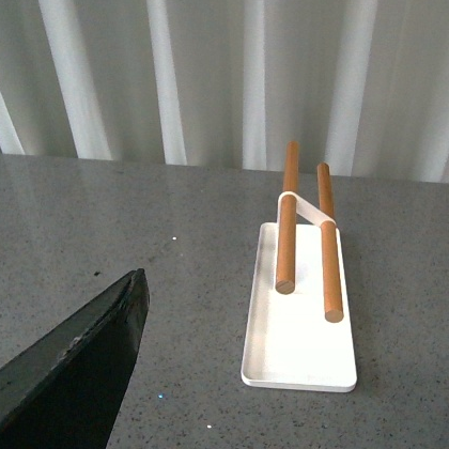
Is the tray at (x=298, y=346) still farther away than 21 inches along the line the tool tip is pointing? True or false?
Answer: false
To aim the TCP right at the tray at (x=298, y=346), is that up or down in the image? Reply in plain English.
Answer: To line up on the tray at (x=298, y=346), the camera view shows the gripper should go down.
